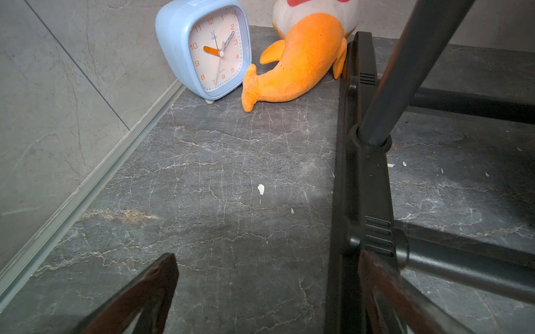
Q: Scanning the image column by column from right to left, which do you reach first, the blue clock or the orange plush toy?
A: The orange plush toy
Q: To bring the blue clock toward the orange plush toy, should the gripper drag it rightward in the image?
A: Yes
